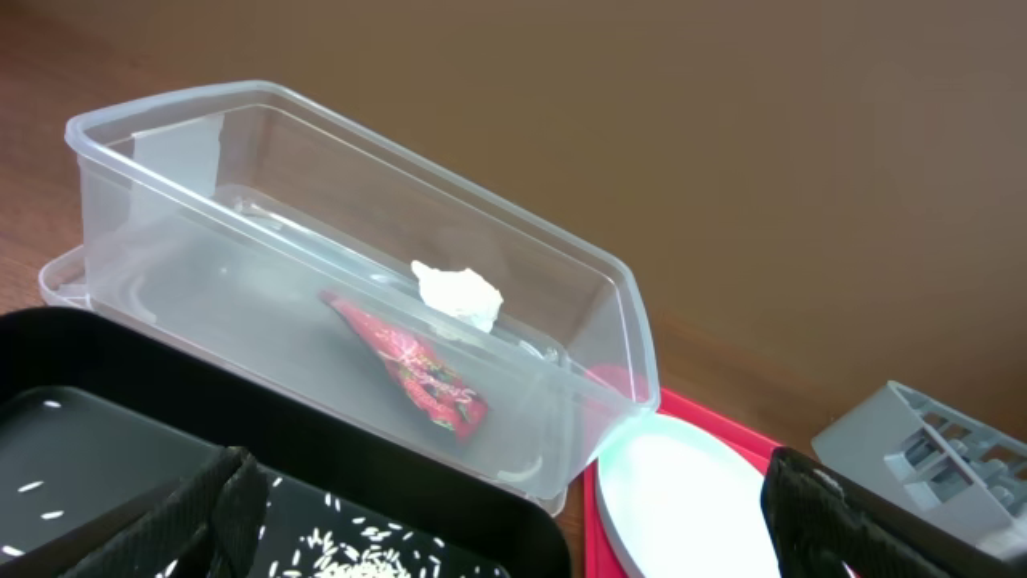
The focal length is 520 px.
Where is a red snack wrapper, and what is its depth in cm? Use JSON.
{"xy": [451, 402], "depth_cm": 28.2}
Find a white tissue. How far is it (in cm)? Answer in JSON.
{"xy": [458, 294], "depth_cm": 37.7}
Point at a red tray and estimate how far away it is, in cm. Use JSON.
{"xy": [676, 403], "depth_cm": 46.7}
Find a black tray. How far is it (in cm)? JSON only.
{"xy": [154, 407], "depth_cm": 24.5}
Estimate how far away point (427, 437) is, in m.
0.290
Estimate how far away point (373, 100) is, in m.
0.564
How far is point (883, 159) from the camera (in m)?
0.560
